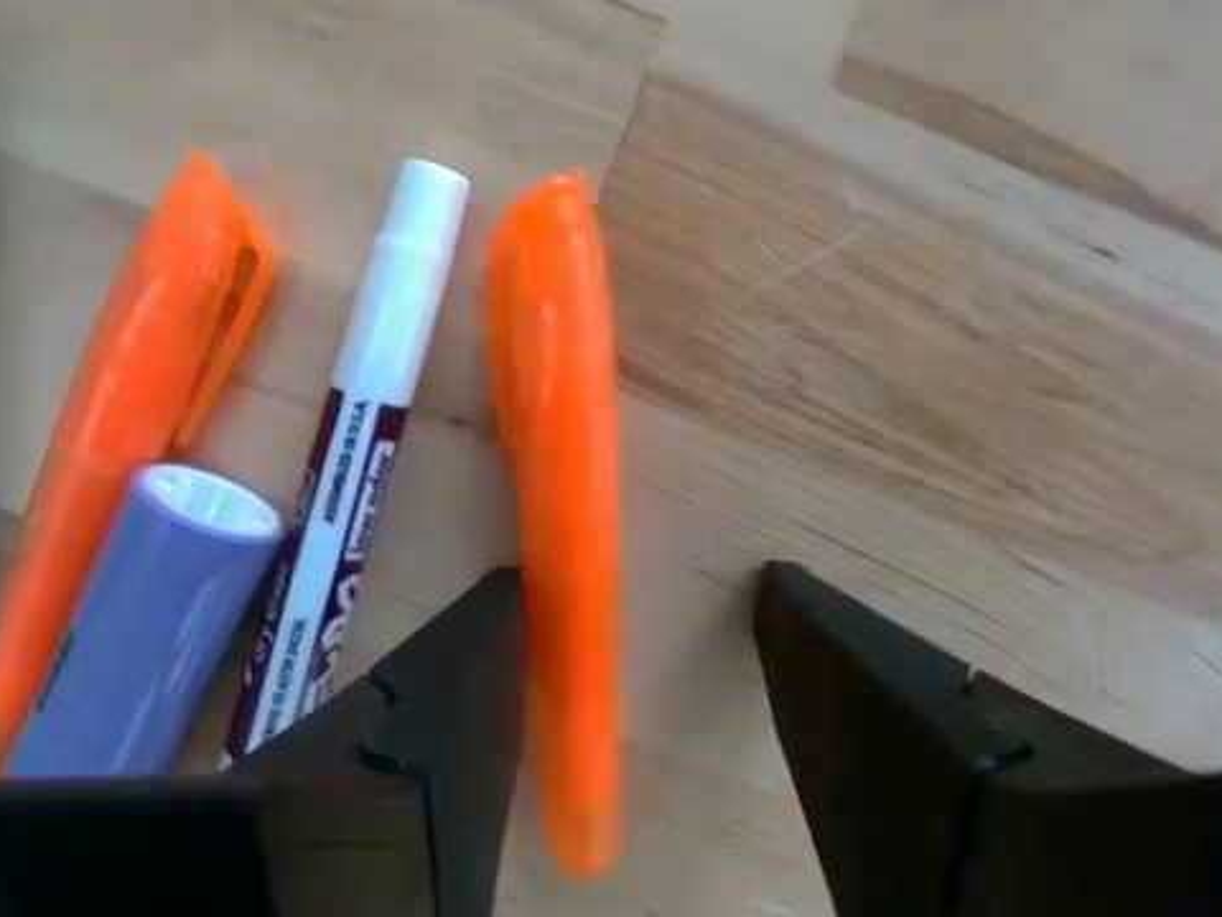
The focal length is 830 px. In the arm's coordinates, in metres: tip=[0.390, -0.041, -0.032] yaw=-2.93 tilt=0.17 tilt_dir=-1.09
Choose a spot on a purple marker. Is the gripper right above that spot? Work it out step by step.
Purple marker: pixel (192, 543)
Where the gripper would land: (651, 600)
Offset right in the picture ≈ -0.051 m
Offset up in the picture ≈ 0.014 m
Picture right, in the arm's axes = (cos(yaw), sin(yaw)) = (cos(-2.93), sin(-2.93)) = (-0.978, -0.210)
Picture up, in the arm's axes = (-sin(yaw), cos(yaw)) = (0.210, -0.978)
Move = offset right × picture right + offset up × picture up = -0.051 × (-0.978, -0.210) + 0.014 × (0.210, -0.978) = (0.053, -0.003) m
New position = tip + move = (0.390, -0.041) + (0.053, -0.003) = (0.443, -0.044) m
Length of the move = √(0.053² + (-0.003)²) = 0.053 m
Lined up (within 0.02 m)? 0.053 ≥ 0.02, so no
